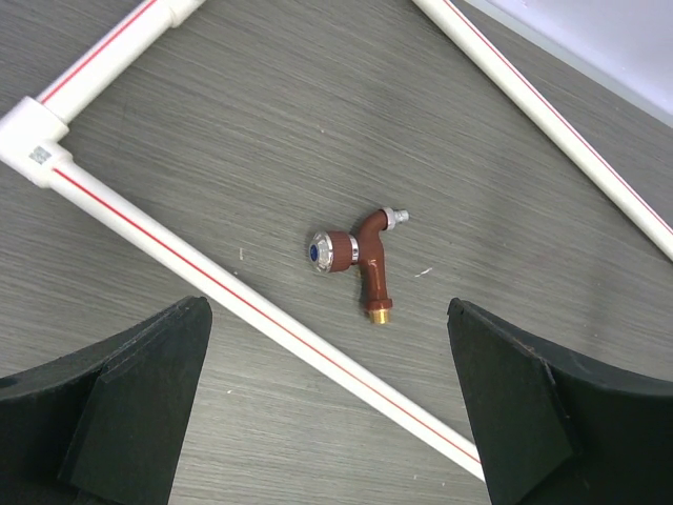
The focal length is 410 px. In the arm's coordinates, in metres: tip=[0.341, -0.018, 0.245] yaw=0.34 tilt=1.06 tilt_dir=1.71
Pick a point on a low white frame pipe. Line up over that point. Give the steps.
Low white frame pipe: pixel (34, 126)
Spot straight below the gripper: (245, 310)
Error right in the image ≈ -0.157 m
Error up in the image ≈ 0.130 m
Image right, in the arm's axes = (cos(yaw), sin(yaw)) = (cos(0.34), sin(0.34)) = (0.943, 0.333)
Image up, in the arm's axes = (-sin(yaw), cos(yaw)) = (-0.333, 0.943)
Move = error right × image right + error up × image up = -0.157 × (0.943, 0.333) + 0.130 × (-0.333, 0.943) = (-0.191, 0.070) m
Target = tip + move = (0.341, -0.018) + (-0.191, 0.070) = (0.150, 0.052) m
Distance to move = √((-0.191)² + 0.070²) = 0.203 m
Lined up before moving (within 0.02 m)? 0.203 ≥ 0.02, so no
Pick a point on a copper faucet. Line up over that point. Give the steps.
Copper faucet: pixel (334, 251)
Spot straight below the gripper: (245, 310)
Error right in the image ≈ 0.073 m
Error up in the image ≈ 0.051 m
Image right, in the arm's axes = (cos(yaw), sin(yaw)) = (cos(0.34), sin(0.34)) = (0.943, 0.333)
Image up, in the arm's axes = (-sin(yaw), cos(yaw)) = (-0.333, 0.943)
Move = error right × image right + error up × image up = 0.073 × (0.943, 0.333) + 0.051 × (-0.333, 0.943) = (0.052, 0.072) m
Target = tip + move = (0.341, -0.018) + (0.052, 0.072) = (0.393, 0.054) m
Distance to move = √(0.052² + 0.072²) = 0.089 m
Lined up before moving (within 0.02 m)? 0.089 ≥ 0.02, so no
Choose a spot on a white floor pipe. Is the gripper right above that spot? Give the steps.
White floor pipe: pixel (445, 15)
Spot straight below the gripper: (245, 310)
Error right in the image ≈ 0.207 m
Error up in the image ≈ 0.324 m
Image right, in the arm's axes = (cos(yaw), sin(yaw)) = (cos(0.34), sin(0.34)) = (0.943, 0.333)
Image up, in the arm's axes = (-sin(yaw), cos(yaw)) = (-0.333, 0.943)
Move = error right × image right + error up × image up = 0.207 × (0.943, 0.333) + 0.324 × (-0.333, 0.943) = (0.087, 0.374) m
Target = tip + move = (0.341, -0.018) + (0.087, 0.374) = (0.428, 0.356) m
Distance to move = √(0.087² + 0.374²) = 0.384 m
Lined up (within 0.02 m)? 0.384 ≥ 0.02, so no
